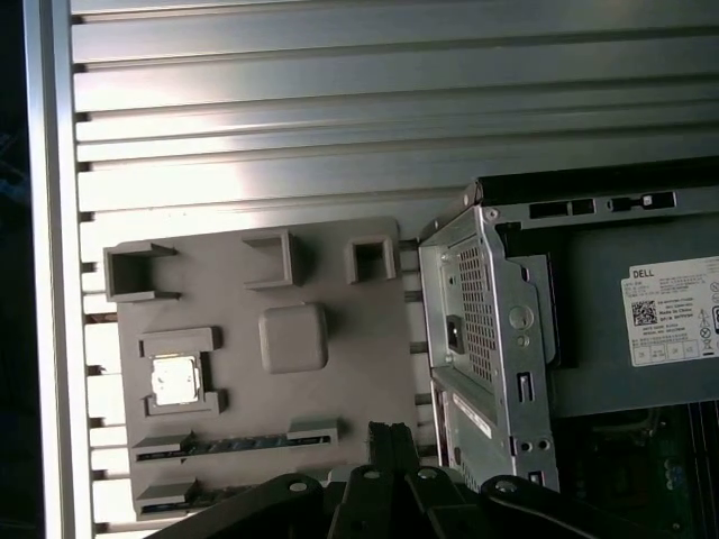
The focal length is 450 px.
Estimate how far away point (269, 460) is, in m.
0.333
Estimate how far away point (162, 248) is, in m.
0.318
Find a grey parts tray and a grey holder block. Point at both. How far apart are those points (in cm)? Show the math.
Grey parts tray: at (193, 297), depth ≈ 33.7 cm
Grey holder block: at (128, 261), depth ≈ 31.9 cm
Difference in the image plane ≈ 4.9 cm
Depth difference = 33.7 − 31.9 = 1.8 cm
Distance = √(difference in the image plane² + depth difference²) = √(4.9² + 1.8²) = 5.2 cm
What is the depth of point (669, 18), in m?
0.359
